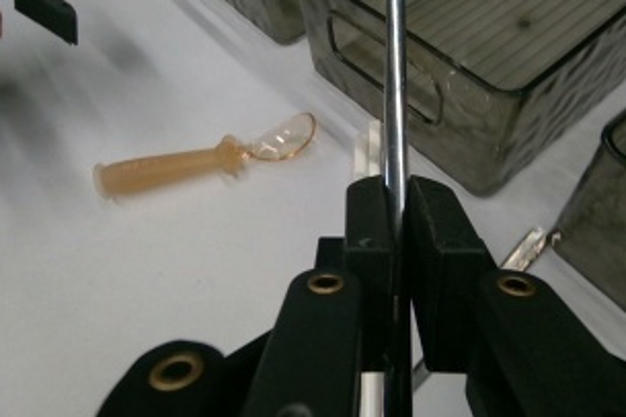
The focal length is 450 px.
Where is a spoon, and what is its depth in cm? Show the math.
Pixel: (126, 177)
Opposite edges: (97, 186), (312, 132)
Apparent size = √((312 - 97)² + (186 - 132)²) = 222 px
Actual size ≈ 12.5 cm
Depth = focal length × actual size / apparent size = 450 × 12.5 / 222 = 25.3 cm
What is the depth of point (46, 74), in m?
0.334
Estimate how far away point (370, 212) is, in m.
0.085
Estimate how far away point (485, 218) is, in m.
0.224
